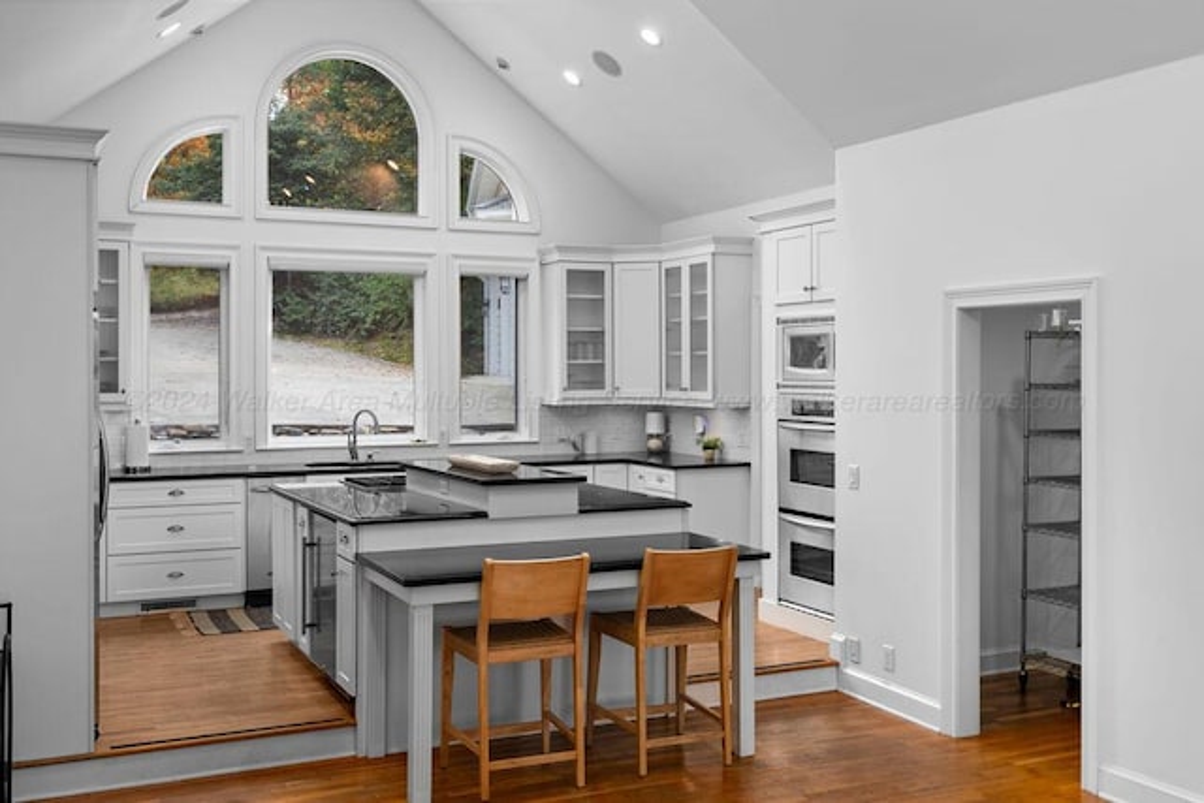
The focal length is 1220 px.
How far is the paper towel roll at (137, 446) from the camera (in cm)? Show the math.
Edges: (137, 421), (138, 472)
Physical size ≈ 33.0 cm
Size in the image = √((138 − 137)² + (472 − 421)²) = 51 px
Depth = focal length × physical size / size in the image = 1220 × 33.0 / 51 = 789.4 cm
